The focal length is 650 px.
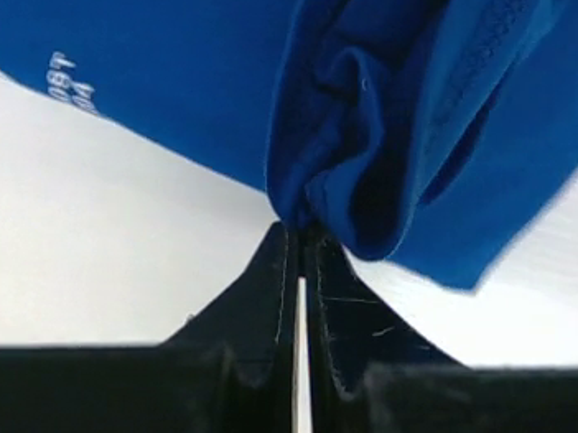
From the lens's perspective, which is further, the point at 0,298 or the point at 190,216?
the point at 0,298

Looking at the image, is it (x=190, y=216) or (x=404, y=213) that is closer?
(x=404, y=213)

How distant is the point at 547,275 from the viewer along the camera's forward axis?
0.774 feet

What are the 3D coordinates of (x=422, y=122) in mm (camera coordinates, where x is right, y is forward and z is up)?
(28, 133, 20)

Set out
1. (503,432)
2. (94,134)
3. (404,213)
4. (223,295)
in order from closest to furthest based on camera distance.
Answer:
1. (503,432)
2. (223,295)
3. (404,213)
4. (94,134)

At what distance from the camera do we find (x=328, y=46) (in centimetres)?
14.8

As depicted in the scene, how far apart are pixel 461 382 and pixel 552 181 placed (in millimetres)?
192

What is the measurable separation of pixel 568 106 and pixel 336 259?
11.8 cm

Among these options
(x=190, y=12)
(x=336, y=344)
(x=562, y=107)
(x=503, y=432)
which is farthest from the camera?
(x=190, y=12)

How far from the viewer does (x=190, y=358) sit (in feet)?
0.118

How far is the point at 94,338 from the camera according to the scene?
0.939 feet

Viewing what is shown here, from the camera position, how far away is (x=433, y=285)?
246 mm

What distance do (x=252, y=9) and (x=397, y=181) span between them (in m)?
0.103

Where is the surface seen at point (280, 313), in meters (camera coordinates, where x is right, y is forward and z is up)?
(-0.001, 0.091, -0.013)

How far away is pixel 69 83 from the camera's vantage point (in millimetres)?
236

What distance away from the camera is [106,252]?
27.1 centimetres

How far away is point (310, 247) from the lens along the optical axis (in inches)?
4.77

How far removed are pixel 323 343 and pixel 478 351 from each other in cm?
18.7

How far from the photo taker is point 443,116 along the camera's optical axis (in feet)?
0.450

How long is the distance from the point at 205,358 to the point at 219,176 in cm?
21.5

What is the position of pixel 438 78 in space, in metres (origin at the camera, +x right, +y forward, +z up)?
(0.031, 0.130, 0.028)

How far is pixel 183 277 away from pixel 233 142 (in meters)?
0.070

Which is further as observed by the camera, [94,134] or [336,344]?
[94,134]
